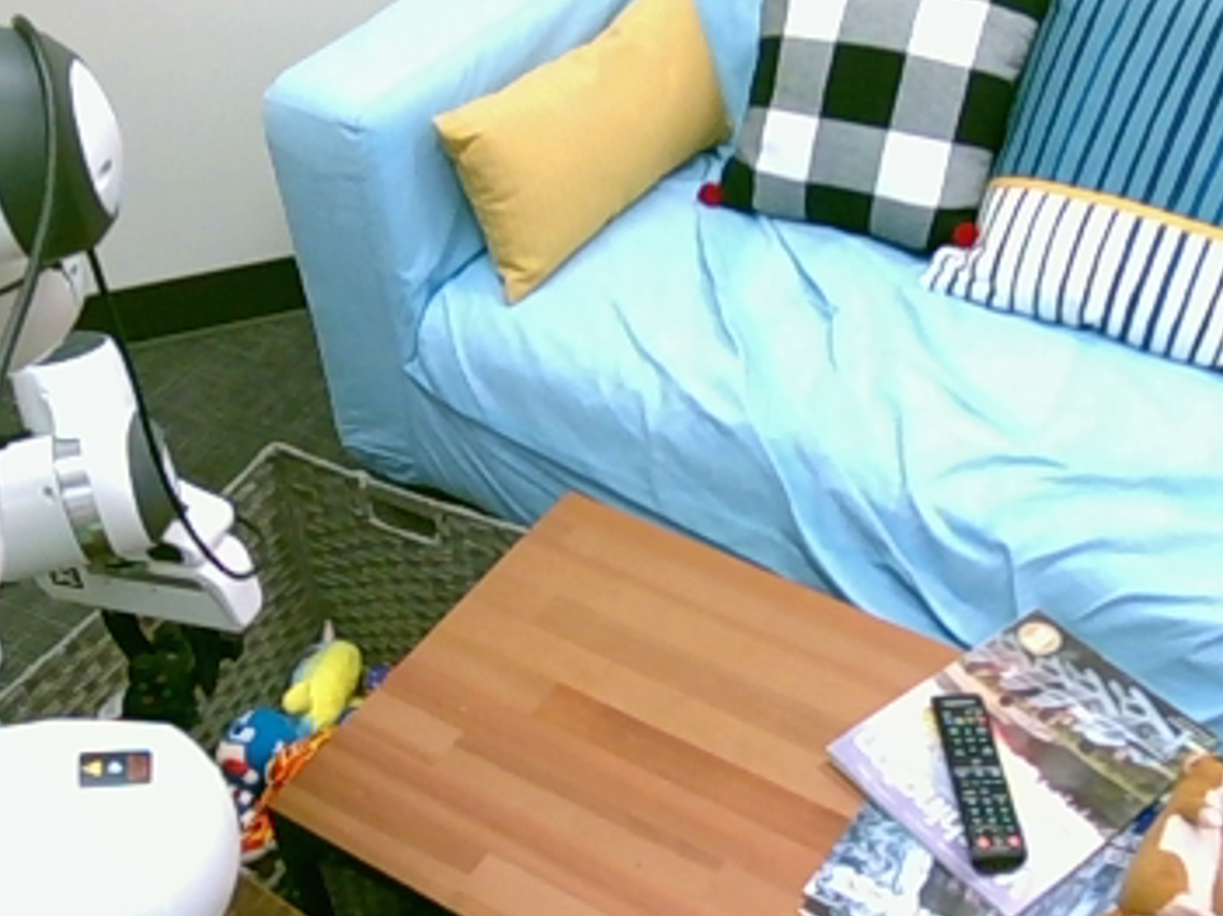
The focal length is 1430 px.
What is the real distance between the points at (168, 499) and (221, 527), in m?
0.13
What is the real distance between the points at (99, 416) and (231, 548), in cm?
17.4
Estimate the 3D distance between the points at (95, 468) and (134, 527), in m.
0.05
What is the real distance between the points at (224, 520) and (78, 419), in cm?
16.1
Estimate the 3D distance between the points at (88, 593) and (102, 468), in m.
0.24
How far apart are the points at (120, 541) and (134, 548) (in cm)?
1.3
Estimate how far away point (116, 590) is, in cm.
118.7
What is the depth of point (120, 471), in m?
1.00
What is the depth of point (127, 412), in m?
1.03
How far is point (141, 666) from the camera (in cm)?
126.5
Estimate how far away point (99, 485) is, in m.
0.99
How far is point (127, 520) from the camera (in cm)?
100.0
